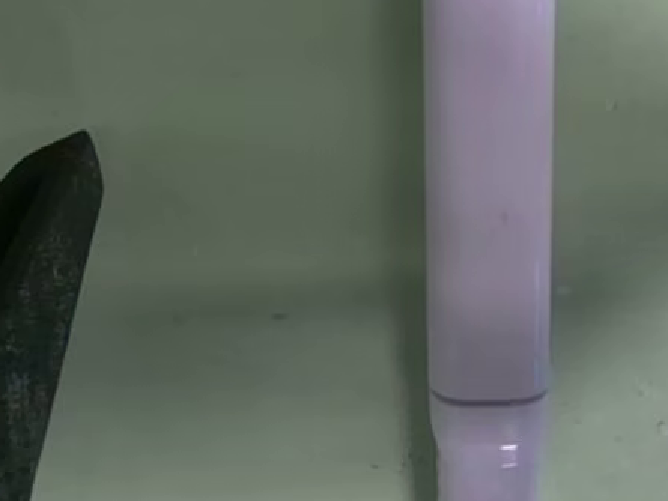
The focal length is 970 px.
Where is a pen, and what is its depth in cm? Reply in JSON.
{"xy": [488, 151], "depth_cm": 11.6}
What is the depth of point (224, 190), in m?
0.132
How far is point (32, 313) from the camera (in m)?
0.097
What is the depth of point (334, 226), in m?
0.134
